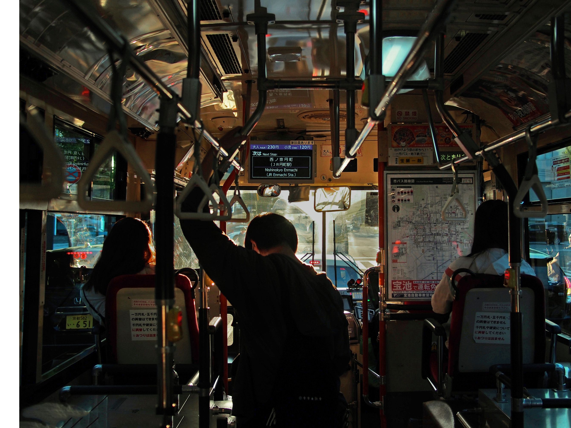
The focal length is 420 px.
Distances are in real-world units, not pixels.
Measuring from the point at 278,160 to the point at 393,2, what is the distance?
216 centimetres

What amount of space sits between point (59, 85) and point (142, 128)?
1.60 metres

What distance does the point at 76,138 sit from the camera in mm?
2951

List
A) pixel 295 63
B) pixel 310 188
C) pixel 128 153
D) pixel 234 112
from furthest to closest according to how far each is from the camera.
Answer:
1. pixel 310 188
2. pixel 234 112
3. pixel 295 63
4. pixel 128 153

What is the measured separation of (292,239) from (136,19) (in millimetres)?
1373

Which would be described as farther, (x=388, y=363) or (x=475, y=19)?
(x=388, y=363)

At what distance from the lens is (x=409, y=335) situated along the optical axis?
143 inches

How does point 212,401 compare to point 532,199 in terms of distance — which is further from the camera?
point 532,199

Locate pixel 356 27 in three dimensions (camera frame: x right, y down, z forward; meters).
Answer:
(0.39, -1.03, 2.30)

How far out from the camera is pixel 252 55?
279cm

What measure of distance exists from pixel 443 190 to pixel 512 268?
208 cm

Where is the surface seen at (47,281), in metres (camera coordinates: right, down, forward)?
(-1.48, 0.42, 2.66)

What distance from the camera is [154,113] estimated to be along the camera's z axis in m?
3.53

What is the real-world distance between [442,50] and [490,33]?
0.61 metres

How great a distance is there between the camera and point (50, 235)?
270 cm

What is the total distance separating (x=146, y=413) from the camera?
6.51ft

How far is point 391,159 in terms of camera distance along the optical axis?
359 centimetres

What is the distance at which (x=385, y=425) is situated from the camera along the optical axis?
3.46m

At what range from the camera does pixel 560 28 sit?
3.97ft

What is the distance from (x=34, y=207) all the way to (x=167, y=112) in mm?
1873

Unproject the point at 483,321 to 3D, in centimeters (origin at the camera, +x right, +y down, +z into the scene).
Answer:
(117, 64, 246)

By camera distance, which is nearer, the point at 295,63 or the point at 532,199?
the point at 295,63

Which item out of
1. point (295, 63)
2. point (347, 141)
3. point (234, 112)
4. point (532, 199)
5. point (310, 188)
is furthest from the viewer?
point (310, 188)
